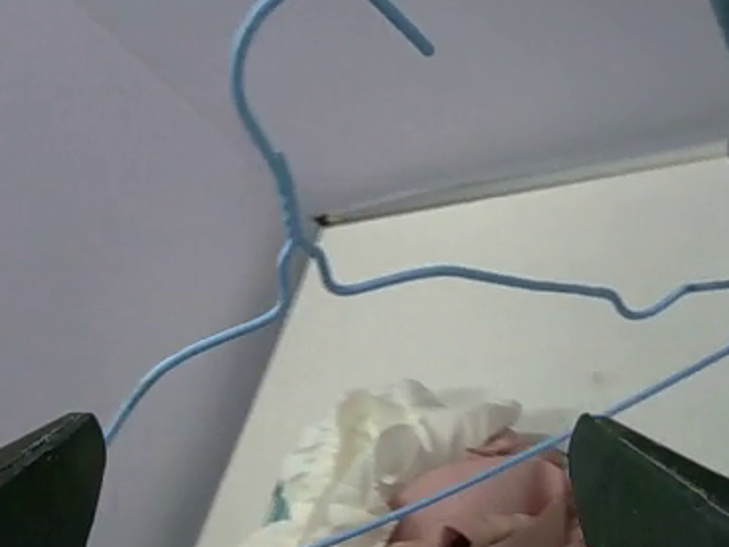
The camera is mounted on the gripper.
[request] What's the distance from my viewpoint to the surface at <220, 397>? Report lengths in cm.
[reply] Depth: 105.7 cm.
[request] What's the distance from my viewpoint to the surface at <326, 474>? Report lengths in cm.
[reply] Depth: 70.4 cm.
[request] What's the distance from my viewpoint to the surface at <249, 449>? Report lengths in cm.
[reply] Depth: 99.9 cm.
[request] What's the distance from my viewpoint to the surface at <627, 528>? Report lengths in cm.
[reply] Depth: 11.7 cm.
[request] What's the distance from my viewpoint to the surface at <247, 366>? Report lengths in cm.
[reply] Depth: 109.9 cm.
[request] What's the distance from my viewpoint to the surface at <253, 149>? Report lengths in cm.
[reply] Depth: 114.7 cm.
